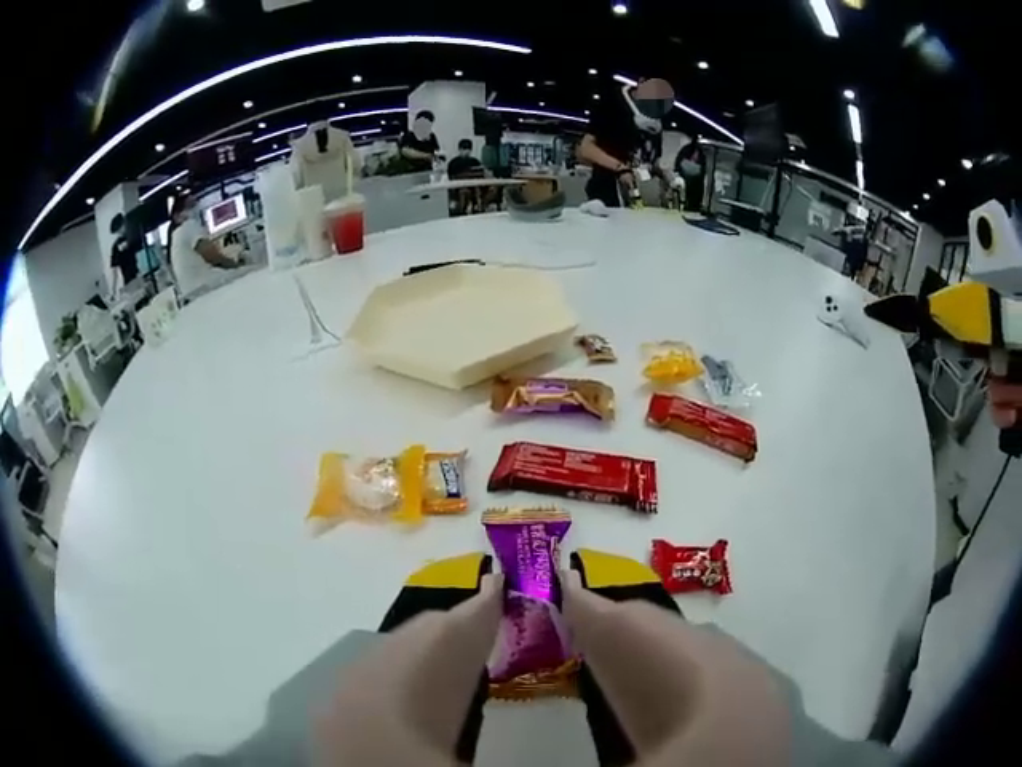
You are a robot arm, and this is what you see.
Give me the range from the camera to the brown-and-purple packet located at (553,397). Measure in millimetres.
221

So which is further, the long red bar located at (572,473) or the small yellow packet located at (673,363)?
small yellow packet

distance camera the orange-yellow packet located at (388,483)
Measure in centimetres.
16.7

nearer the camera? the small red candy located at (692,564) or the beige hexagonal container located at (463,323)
small red candy

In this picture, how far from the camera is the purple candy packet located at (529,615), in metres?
0.098

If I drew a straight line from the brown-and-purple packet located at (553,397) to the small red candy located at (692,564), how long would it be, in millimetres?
135

